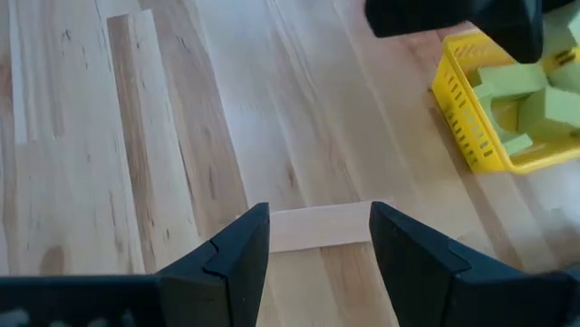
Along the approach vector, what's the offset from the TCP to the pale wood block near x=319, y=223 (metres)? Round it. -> 0.11 m.
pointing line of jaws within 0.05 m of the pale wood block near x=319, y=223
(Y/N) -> N.
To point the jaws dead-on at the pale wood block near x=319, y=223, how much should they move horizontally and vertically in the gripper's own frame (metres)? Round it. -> Right: 0.01 m; down: 0.07 m.
